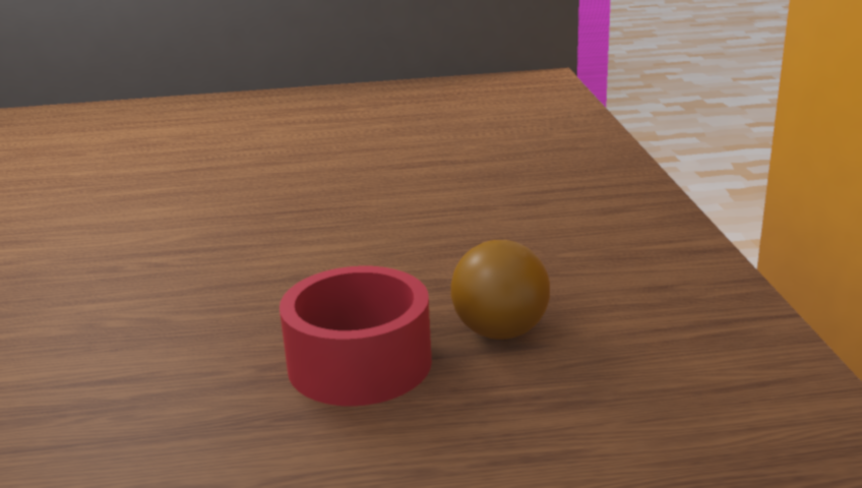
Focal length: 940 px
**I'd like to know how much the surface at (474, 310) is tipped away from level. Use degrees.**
roughly 90°

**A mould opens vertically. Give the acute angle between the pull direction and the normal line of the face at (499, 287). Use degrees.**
roughly 60°

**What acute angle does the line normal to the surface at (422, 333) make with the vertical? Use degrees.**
roughly 90°

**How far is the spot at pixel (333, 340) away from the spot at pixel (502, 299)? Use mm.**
roughly 114 mm

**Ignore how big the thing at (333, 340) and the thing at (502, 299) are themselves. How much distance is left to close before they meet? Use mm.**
roughly 20 mm

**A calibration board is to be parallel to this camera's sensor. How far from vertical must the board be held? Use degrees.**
roughly 26°

